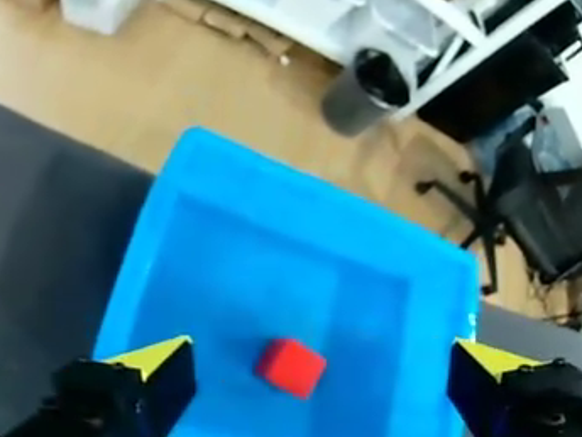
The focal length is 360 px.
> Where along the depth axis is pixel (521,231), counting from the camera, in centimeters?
101.8
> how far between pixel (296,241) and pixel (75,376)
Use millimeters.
200
